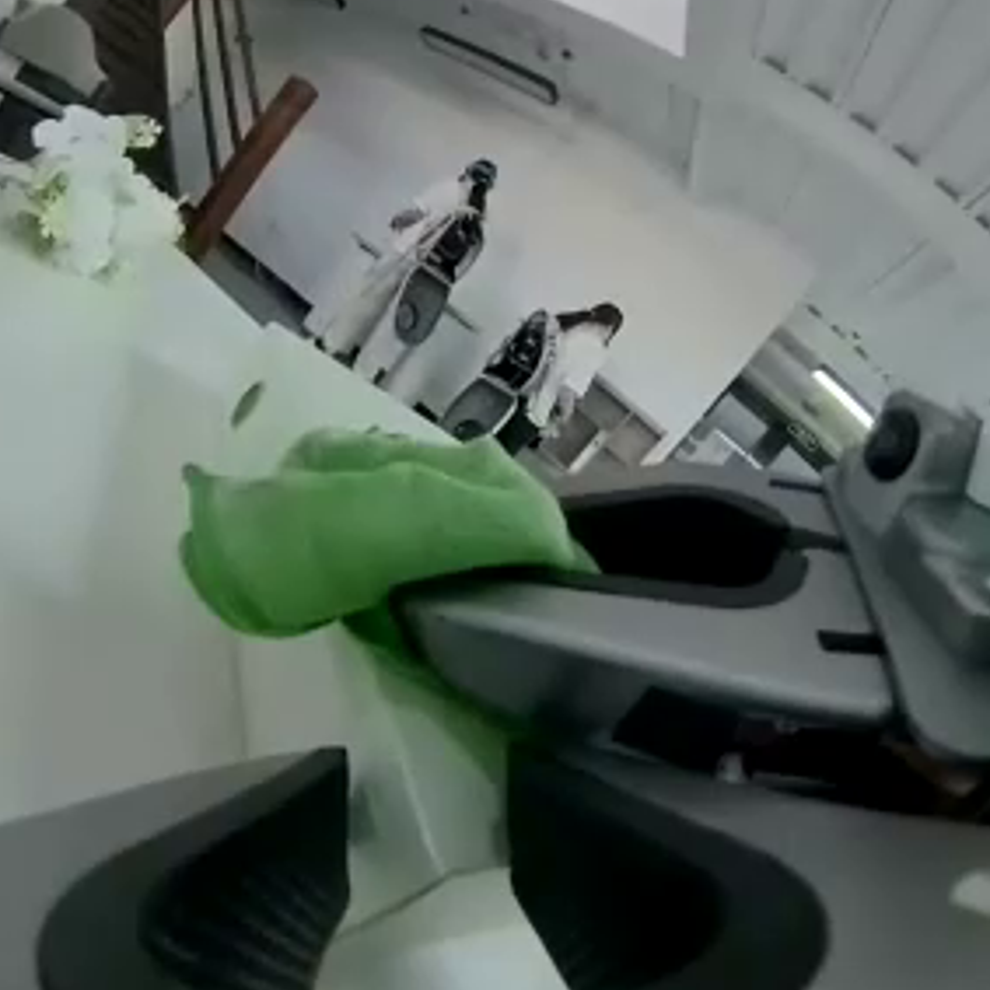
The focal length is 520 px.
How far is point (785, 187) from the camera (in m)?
2.49
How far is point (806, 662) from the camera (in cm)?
8.2
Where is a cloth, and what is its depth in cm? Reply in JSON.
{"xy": [358, 529], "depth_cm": 10.3}
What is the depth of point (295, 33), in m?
3.70
